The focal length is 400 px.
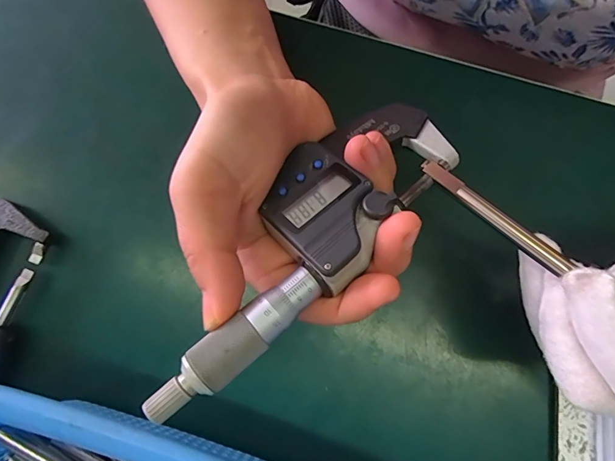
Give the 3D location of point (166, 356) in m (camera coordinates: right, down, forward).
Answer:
(-0.078, 0.069, 0.226)

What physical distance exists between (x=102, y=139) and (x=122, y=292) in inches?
3.69

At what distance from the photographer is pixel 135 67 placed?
10.15 inches

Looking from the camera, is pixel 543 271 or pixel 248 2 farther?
pixel 248 2

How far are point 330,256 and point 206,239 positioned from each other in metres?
0.045

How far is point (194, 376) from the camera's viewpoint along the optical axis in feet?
0.456

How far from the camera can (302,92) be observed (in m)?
0.182

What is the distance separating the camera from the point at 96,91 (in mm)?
254

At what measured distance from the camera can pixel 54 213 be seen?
243 millimetres

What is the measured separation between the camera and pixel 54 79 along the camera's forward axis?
256 millimetres

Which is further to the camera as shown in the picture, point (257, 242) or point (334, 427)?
point (334, 427)

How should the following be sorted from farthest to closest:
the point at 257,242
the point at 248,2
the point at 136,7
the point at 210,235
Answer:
the point at 136,7 > the point at 248,2 > the point at 257,242 > the point at 210,235

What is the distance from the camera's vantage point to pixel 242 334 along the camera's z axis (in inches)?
5.62

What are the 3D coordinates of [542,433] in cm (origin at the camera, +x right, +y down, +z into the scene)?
(12.6, 10.9, 21.1)

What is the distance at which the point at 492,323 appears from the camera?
0.762 feet

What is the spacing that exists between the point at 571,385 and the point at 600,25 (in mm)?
184

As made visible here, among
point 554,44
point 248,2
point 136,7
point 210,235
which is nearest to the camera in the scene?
point 210,235

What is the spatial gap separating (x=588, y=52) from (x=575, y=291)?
0.560ft

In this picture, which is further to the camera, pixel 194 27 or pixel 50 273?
pixel 50 273

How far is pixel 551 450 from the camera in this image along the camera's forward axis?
208 millimetres

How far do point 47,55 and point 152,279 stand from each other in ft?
0.519

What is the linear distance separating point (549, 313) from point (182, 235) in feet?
0.469

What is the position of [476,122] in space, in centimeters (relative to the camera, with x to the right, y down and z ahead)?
(11.0, -7.0, 25.7)
